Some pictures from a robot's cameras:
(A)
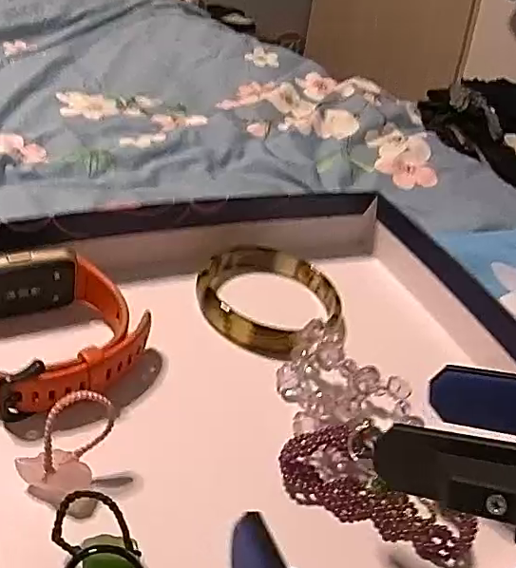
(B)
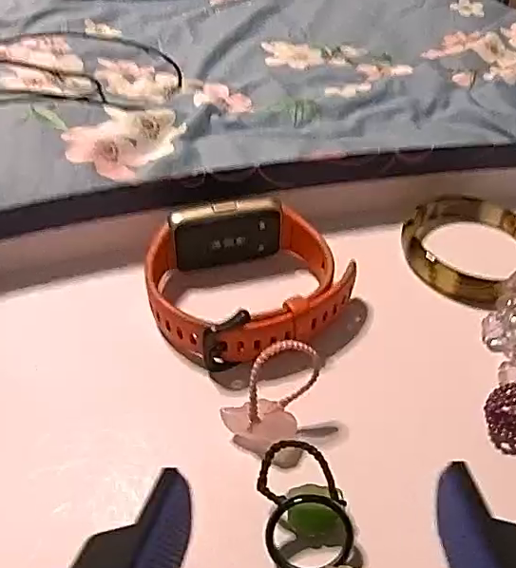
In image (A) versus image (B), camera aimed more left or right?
Right.
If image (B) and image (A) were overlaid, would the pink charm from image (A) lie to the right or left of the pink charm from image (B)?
Left.
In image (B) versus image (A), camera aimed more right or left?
Left.
